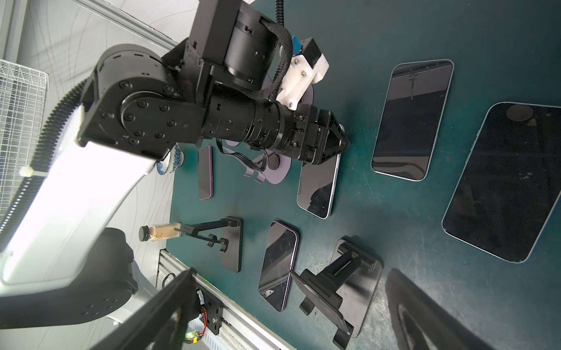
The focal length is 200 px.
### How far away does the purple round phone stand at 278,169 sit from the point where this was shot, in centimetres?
41.7 cm

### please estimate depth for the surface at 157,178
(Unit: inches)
28.7 in

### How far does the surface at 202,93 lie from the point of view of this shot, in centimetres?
16.8 cm

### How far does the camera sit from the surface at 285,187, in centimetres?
40.2 cm

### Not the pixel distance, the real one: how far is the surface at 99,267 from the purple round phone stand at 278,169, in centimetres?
29.8 cm

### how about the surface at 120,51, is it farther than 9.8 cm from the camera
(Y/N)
Y

